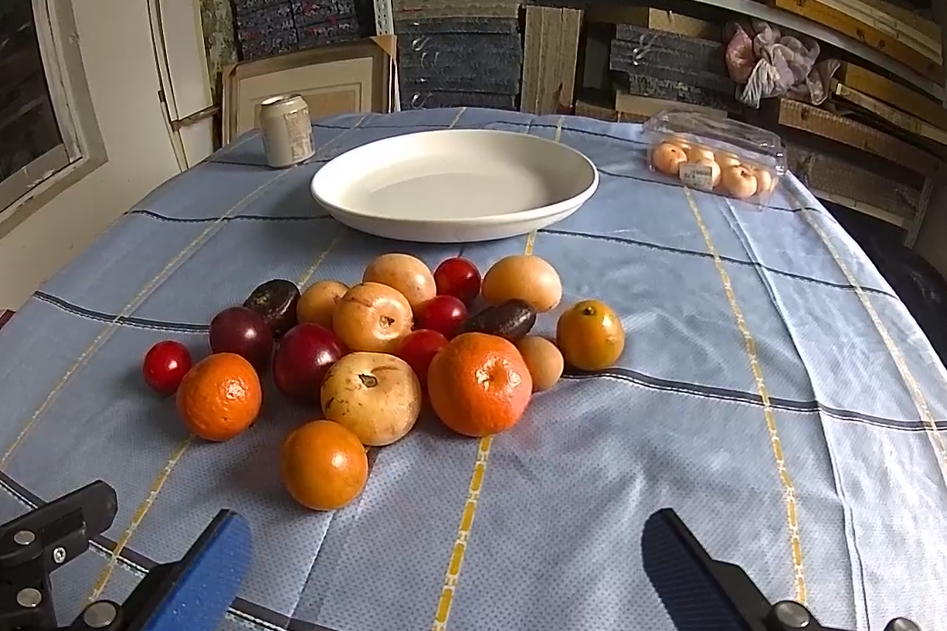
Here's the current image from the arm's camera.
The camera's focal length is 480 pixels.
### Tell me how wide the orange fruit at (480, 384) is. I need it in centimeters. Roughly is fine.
About 5 centimeters.

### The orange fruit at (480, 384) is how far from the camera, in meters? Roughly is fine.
About 0.21 meters.

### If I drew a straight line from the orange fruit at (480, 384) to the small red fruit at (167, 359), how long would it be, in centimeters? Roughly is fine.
About 19 centimeters.

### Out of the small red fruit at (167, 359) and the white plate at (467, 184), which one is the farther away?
The white plate.

